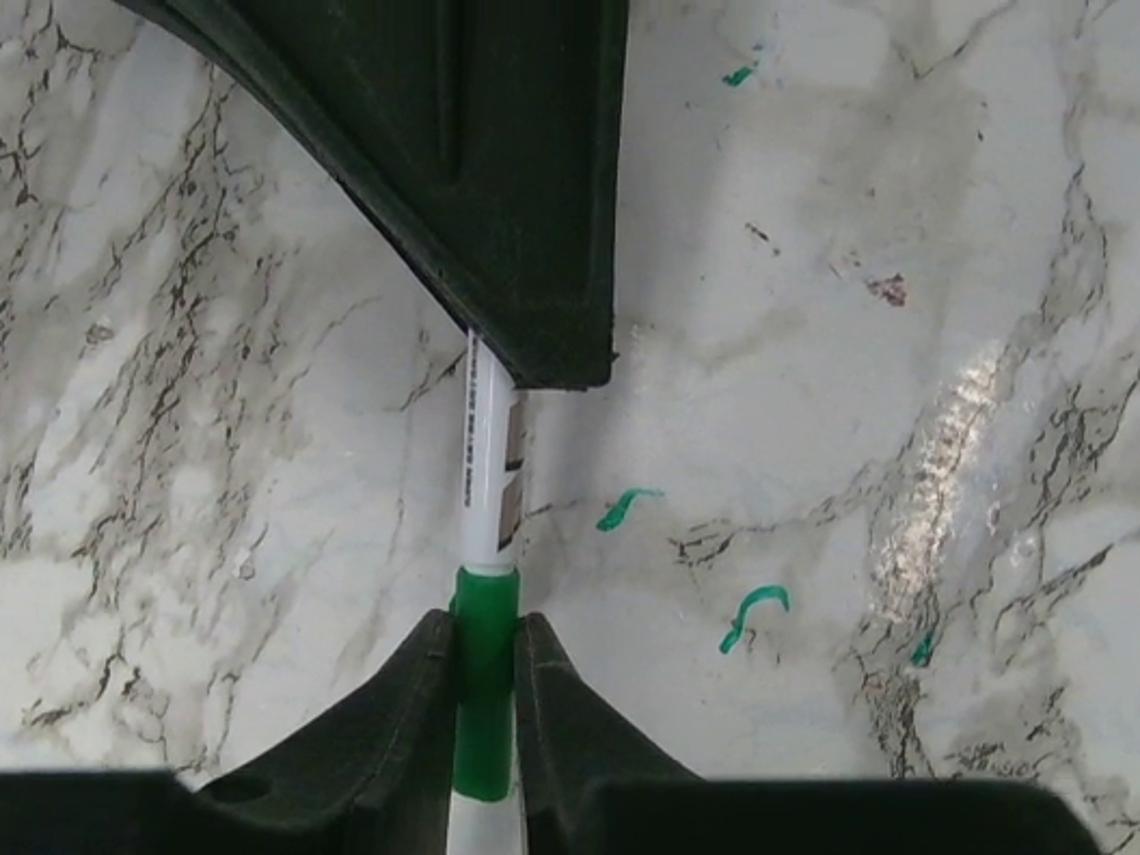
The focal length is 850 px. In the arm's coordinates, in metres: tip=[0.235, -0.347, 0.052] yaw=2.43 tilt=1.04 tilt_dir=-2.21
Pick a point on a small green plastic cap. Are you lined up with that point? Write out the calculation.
Small green plastic cap: at (484, 605)
Going straight down, the gripper lands at: (485, 634)
Offset right in the picture ≈ 0.000 m
Offset up in the picture ≈ 0.004 m
Picture right, in the arm's axes = (cos(yaw), sin(yaw)) = (cos(2.43), sin(2.43)) = (-0.757, 0.653)
Picture up, in the arm's axes = (-sin(yaw), cos(yaw)) = (-0.653, -0.757)
Move = offset right × picture right + offset up × picture up = 0.000 × (-0.757, 0.653) + 0.004 × (-0.653, -0.757) = (-0.003, -0.003) m
New position = tip + move = (0.235, -0.347) + (-0.003, -0.003) = (0.232, -0.350) m
Length of the move = √((-0.003)² + (-0.003)²) = 0.004 m
Lined up (within 0.02 m)? 0.004 < 0.02, so yes
